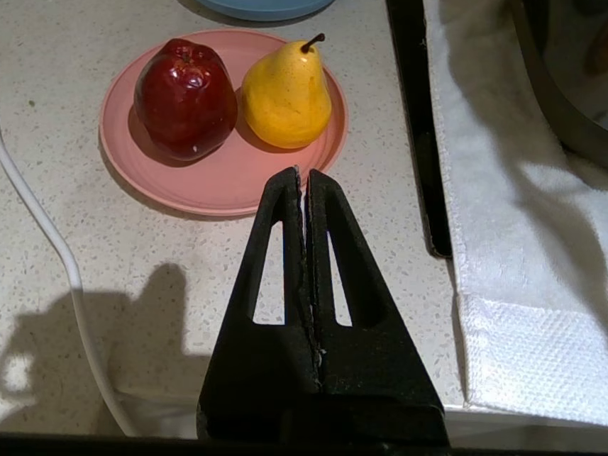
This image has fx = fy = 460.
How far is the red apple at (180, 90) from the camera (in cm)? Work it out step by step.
Physical size ≈ 8.0 cm
Edges: (157, 52), (216, 148)
Apparent size = √((216 - 157)² + (148 - 52)²) = 113 px
Depth = focal length × physical size / apparent size = 460 × 8.0 / 113 = 32.6 cm
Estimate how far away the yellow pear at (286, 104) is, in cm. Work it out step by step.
Physical size ≈ 7.8 cm
Edges: (280, 47), (292, 148)
Apparent size = √((292 - 280)² + (148 - 47)²) = 102 px
Depth = focal length × physical size / apparent size = 460 × 7.8 / 102 = 35.2 cm
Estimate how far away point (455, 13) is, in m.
0.456
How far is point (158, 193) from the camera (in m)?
0.348
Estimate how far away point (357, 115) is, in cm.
40.3
